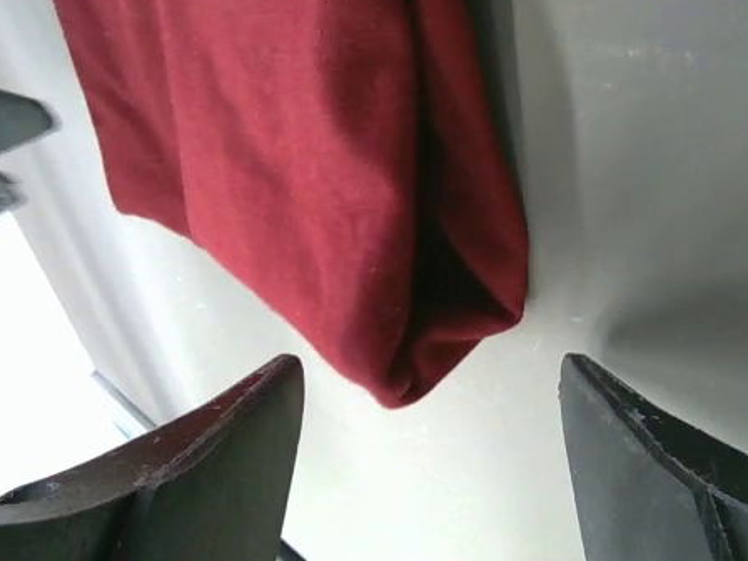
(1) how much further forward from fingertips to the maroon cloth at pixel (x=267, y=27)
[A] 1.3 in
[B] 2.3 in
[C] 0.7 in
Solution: B
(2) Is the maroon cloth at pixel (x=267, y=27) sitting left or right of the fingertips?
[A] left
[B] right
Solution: A
